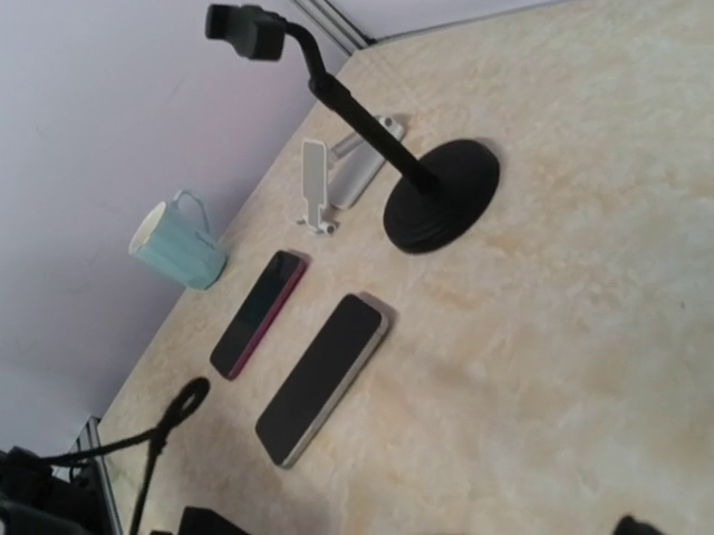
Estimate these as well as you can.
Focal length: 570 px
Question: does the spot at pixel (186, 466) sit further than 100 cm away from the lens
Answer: No.

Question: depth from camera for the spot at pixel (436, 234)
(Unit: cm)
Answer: I'd say 44.0 cm.

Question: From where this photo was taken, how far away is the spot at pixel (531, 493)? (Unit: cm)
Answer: It's roughly 27.6 cm from the lens.

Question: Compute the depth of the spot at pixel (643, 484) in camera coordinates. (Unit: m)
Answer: Looks like 0.237 m.

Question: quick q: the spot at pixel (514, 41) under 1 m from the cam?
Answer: Yes.

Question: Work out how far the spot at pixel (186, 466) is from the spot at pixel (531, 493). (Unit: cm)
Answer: Looks like 37.5 cm.

